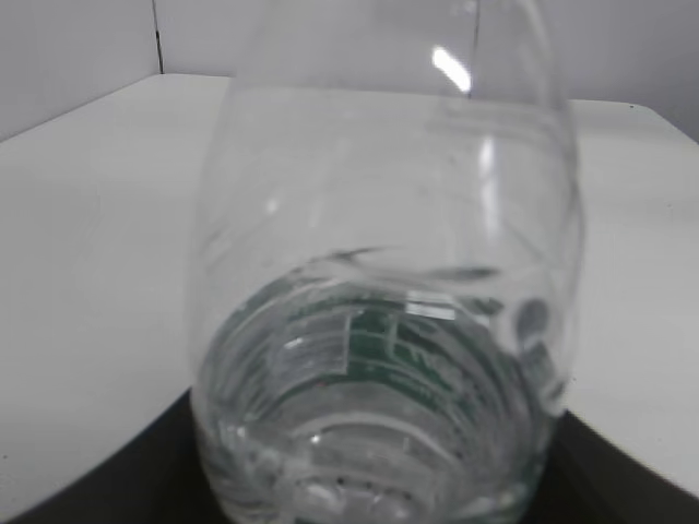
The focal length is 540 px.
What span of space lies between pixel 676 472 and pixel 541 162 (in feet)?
0.96

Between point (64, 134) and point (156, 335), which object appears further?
point (64, 134)

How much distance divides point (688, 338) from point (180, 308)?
0.23m

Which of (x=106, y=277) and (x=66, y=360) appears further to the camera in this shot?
(x=106, y=277)

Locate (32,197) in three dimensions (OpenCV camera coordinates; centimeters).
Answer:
(-19.3, -2.9, 33.0)

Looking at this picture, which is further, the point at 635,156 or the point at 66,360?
the point at 635,156

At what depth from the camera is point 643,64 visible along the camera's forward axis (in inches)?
22.41

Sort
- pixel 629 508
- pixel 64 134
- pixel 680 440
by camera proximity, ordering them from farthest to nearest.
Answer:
pixel 64 134 > pixel 680 440 > pixel 629 508

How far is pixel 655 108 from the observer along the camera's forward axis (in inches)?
23.17

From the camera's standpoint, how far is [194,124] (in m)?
0.46

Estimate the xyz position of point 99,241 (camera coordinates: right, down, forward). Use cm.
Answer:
(-13.4, -0.1, 29.0)

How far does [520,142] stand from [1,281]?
0.38 metres

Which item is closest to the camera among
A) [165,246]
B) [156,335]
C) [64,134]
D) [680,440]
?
[680,440]

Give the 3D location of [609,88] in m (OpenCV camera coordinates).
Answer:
(0.283, -0.169, 0.589)

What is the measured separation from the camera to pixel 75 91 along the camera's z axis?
18.38 inches

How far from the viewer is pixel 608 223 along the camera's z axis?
343mm

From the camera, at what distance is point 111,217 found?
0.31 meters

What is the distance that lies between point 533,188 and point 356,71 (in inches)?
7.57

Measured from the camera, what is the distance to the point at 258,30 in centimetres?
54.1

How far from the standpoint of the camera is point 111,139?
422 mm

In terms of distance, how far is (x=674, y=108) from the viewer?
23.10 inches

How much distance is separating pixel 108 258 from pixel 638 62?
1.816 feet

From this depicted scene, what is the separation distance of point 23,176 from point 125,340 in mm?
198
